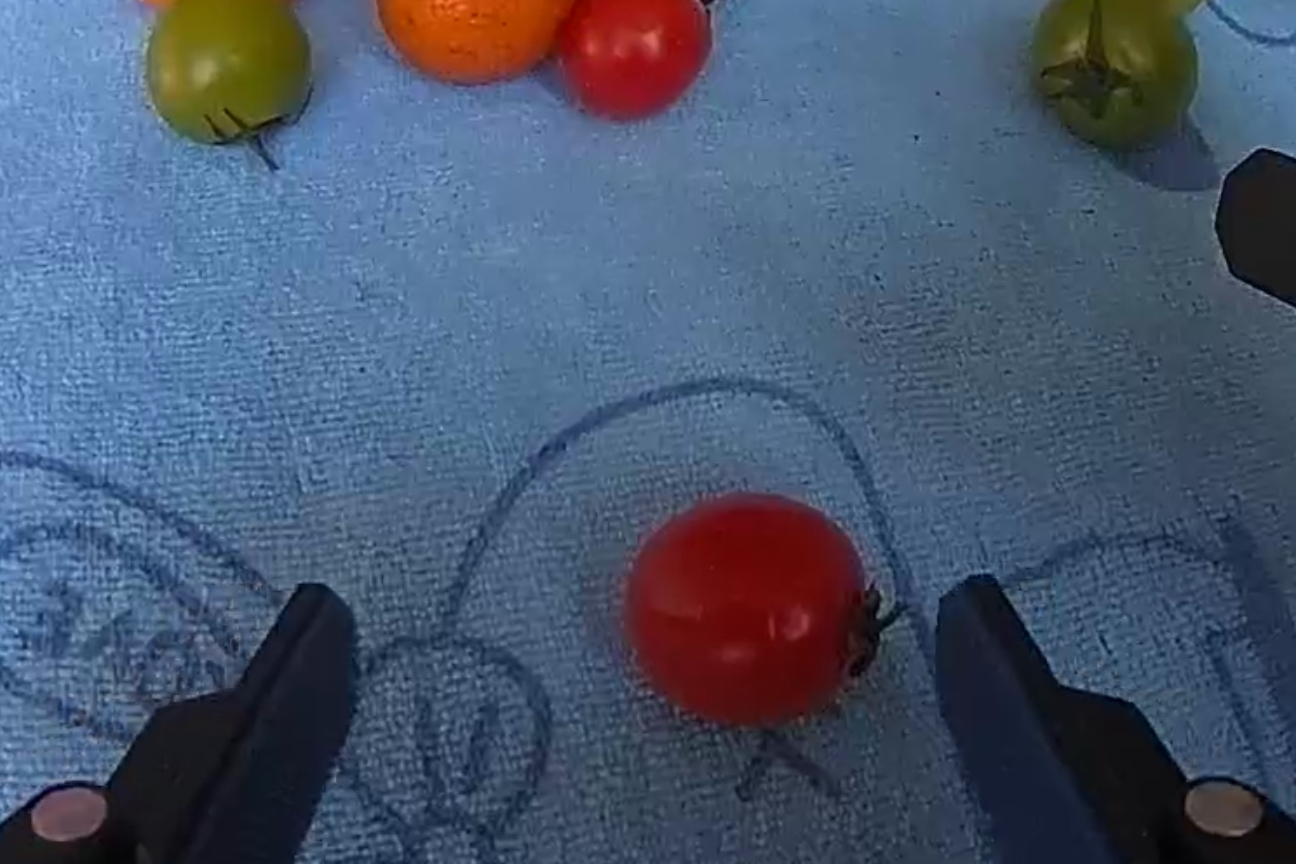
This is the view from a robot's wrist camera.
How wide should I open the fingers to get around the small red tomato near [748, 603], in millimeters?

28 millimeters

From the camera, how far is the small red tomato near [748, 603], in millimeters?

117 millimeters

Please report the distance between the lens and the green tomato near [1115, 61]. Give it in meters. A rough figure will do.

0.18 meters

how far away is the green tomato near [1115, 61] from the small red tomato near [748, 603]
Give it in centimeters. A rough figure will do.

13 centimeters

